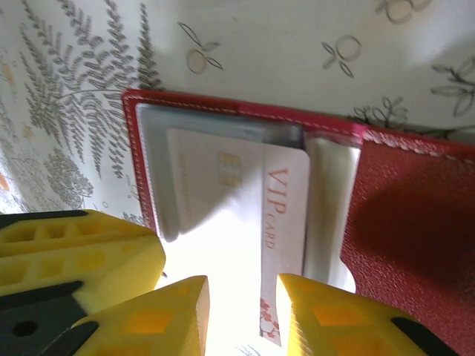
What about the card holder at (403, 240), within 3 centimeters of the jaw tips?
no
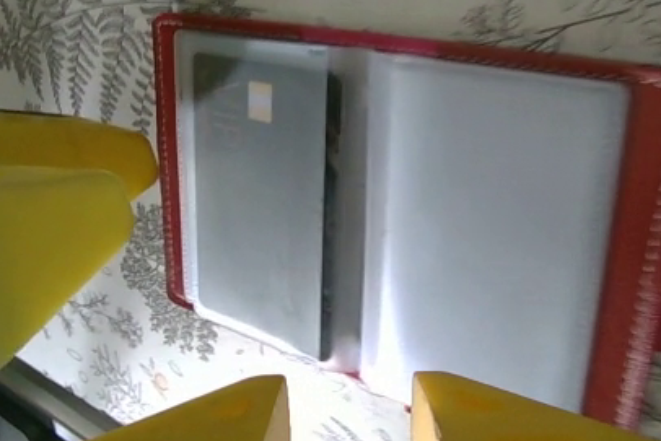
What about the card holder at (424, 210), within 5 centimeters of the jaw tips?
no
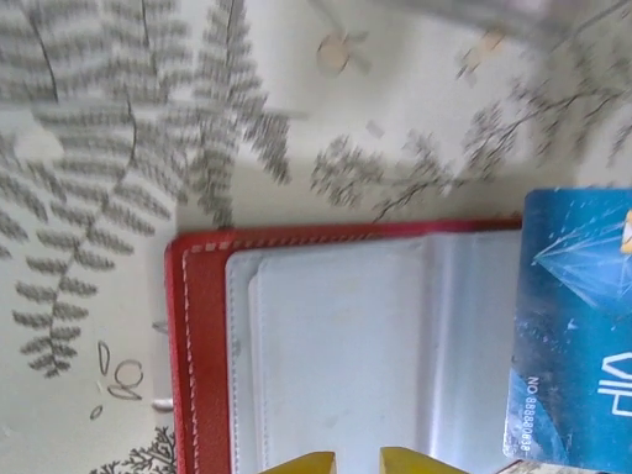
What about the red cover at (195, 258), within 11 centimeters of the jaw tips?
yes
